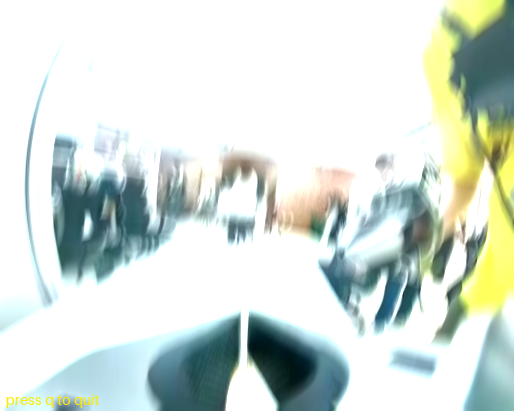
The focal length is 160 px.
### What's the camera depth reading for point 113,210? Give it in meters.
approximately 1.67 metres

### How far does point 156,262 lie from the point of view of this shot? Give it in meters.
approximately 0.46 metres

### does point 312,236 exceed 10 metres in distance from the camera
nope

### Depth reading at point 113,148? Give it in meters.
approximately 2.54 metres

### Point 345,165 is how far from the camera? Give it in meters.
approximately 5.01 metres

